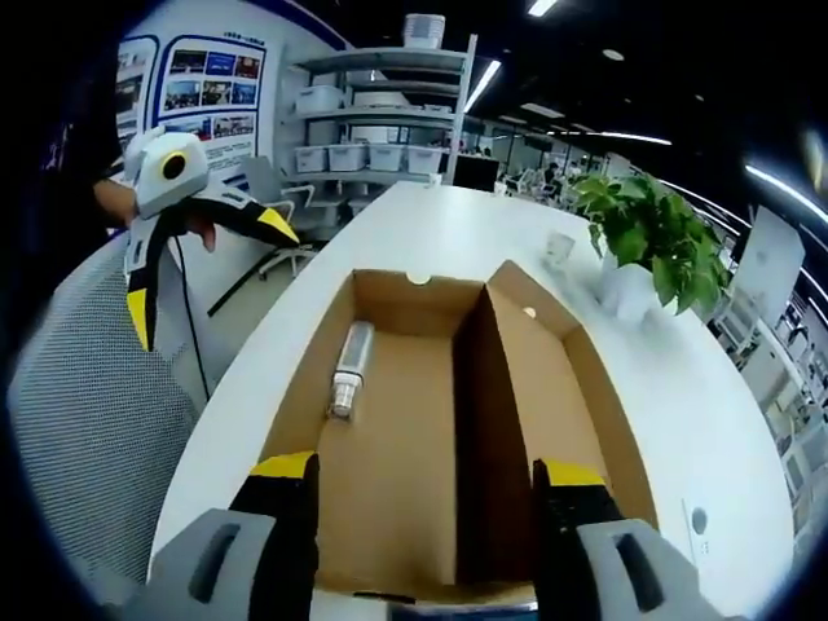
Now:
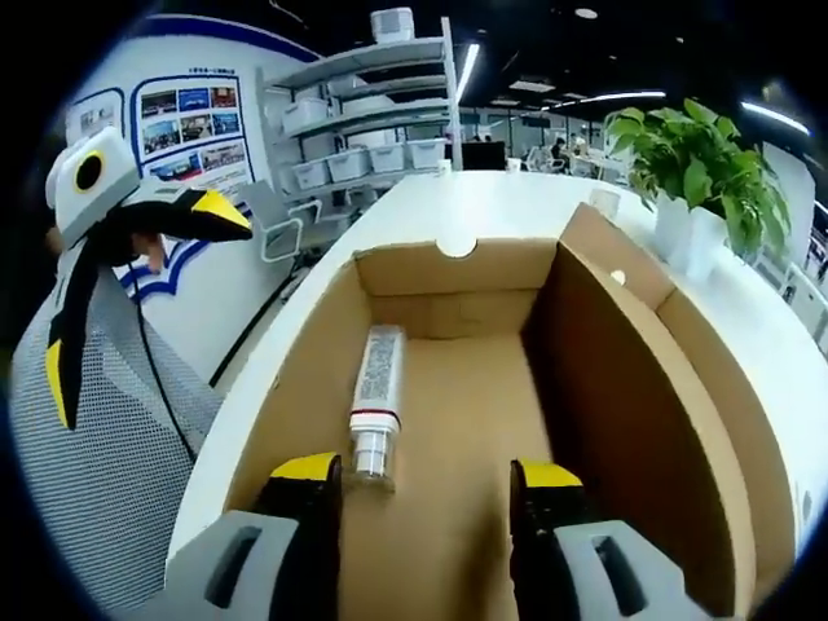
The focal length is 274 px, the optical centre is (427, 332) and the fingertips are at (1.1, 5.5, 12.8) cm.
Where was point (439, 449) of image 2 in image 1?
[386, 404]
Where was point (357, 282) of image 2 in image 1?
[352, 290]
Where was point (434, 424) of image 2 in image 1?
[385, 389]
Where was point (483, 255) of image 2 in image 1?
[434, 286]
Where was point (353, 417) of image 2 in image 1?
[336, 374]
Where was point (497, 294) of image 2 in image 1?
[440, 310]
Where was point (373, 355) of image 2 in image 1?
[353, 339]
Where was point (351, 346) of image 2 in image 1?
[340, 331]
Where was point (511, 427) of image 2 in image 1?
[433, 403]
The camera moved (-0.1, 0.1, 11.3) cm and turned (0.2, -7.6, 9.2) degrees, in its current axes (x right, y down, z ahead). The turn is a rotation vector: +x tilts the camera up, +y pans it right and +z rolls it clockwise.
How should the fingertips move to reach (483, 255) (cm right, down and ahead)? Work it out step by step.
Match in image 1: (434, 286)
Lens distortion: too large to triangulate
Estimated depth ~ 19.2 cm
Right of the camera ~ 4.1 cm
Down from the camera ~ -5.6 cm
From the fingertips = (right, down, depth) - fingertips = (4.1, -5.6, 19.2) - (1.1, 5.5, 12.8) = (3.0, -11.1, 6.4) cm
Would closing now pinch that exact spot? no
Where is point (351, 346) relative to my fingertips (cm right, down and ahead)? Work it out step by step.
Match in image 1: (340, 331)
Lens distortion: small
With the camera's turn undone = (340, 331) rotated by (-0.2, 7.6, -9.2) degrees = (379, 343)
Disparity in x = 379 - 351 = 28 px
Pixels from centre = 379 - 427 = -48 px
Depth = (focal length * move right - pixels from centre * move ahead) / disparity = (274 * (-0.1) - (-48) * 11.3) / 28 = (-27.4 - (-542.4)) / 28 = 515 / 28 = 18.4 cm
Right of the camera = (x - centre x) * depth / focal length = (351 - 427) * 18.4 / 274 = -5.1 cm
Down from the camera = (y - centre y) * depth / focal length = (346 - 332) * 18.4 / 274 = 0.9 cm
From the fingertips = (right, down, depth) - fingertips = (-5.1, 0.9, 18.4) - (1.1, 5.5, 12.8) = (-6.2, -4.6, 5.6) cm
Would closing now pinch that exact spot? no
